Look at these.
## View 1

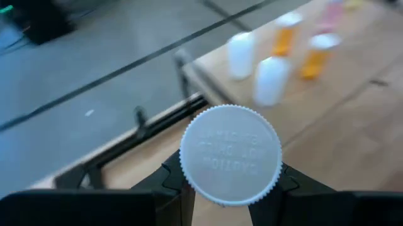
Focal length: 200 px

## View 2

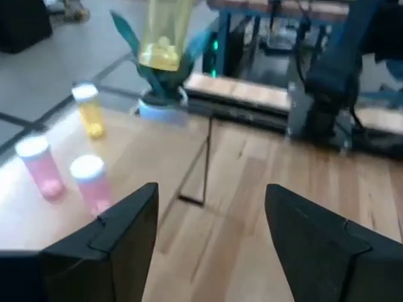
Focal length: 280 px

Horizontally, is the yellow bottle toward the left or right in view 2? left
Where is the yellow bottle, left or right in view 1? right
